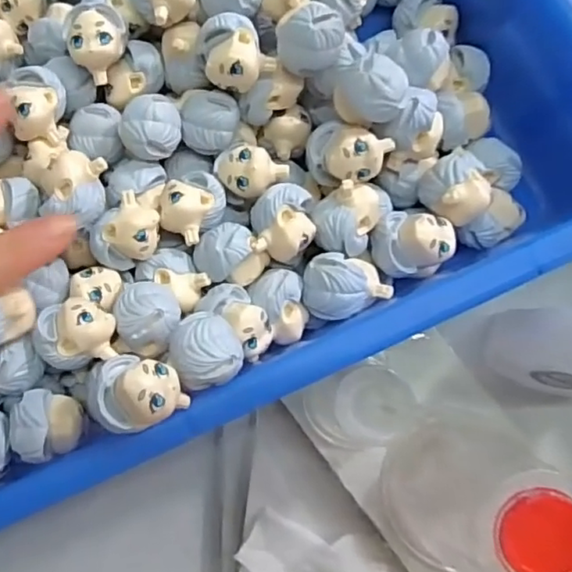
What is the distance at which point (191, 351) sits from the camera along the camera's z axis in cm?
18.3

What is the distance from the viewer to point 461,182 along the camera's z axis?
8.92 inches

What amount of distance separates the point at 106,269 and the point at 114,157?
48mm

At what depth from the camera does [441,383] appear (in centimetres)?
25.3

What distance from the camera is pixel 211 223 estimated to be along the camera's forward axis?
0.215 metres

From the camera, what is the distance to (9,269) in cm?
16.1

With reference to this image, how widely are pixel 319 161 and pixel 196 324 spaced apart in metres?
0.081

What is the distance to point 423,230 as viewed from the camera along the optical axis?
0.220 metres

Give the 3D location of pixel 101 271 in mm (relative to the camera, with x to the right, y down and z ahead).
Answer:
(-70, -6, 202)

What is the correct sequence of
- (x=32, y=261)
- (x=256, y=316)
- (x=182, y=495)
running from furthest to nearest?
(x=182, y=495)
(x=256, y=316)
(x=32, y=261)

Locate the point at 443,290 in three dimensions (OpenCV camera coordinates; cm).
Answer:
(4.8, 0.1, 20.5)

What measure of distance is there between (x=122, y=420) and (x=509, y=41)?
206mm

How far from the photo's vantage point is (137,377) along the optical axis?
0.171 meters

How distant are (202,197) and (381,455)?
4.97 inches

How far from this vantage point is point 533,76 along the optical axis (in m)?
0.244

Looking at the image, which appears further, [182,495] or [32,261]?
[182,495]

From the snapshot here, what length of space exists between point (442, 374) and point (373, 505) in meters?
0.059

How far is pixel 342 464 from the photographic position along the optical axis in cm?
24.5

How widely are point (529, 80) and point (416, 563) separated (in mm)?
193

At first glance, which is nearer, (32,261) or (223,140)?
(32,261)

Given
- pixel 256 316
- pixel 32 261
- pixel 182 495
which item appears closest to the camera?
pixel 32 261

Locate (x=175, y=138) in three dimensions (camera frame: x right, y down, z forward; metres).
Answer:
(-0.044, -0.056, 0.210)

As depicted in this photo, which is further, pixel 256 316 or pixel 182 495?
pixel 182 495
